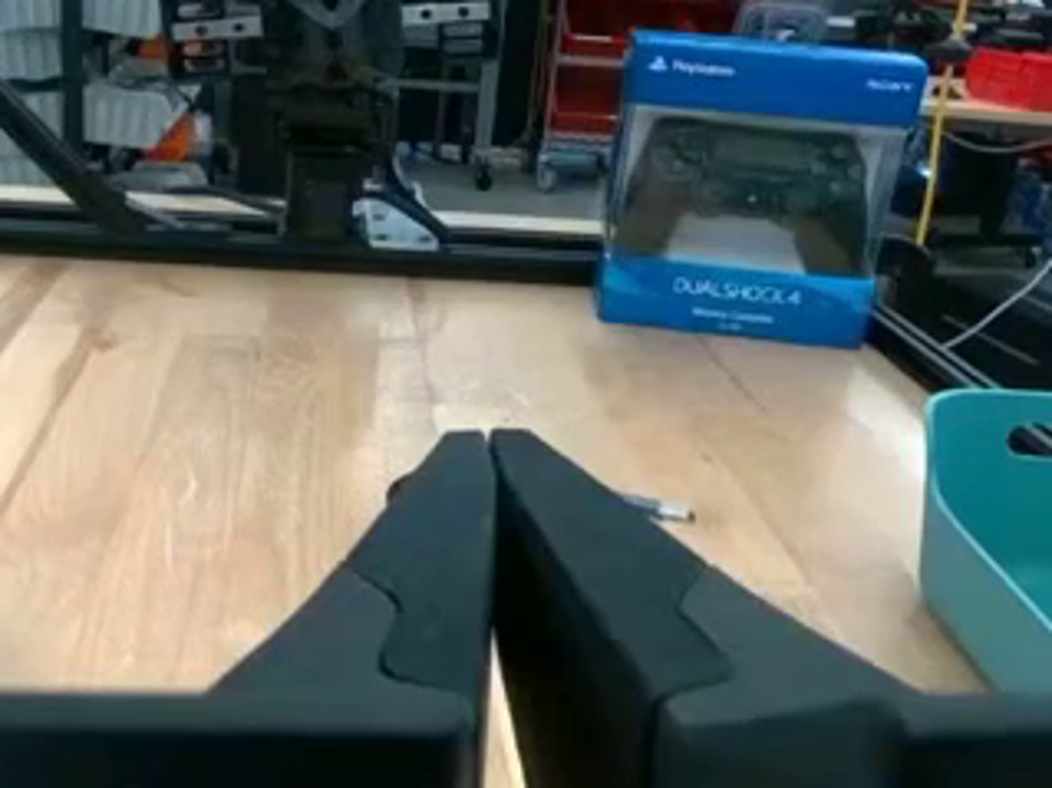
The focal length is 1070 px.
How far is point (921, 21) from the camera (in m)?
2.457
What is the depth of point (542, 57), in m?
3.860
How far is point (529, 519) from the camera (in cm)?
8.4
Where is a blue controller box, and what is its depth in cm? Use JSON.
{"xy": [763, 120], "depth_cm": 63.5}
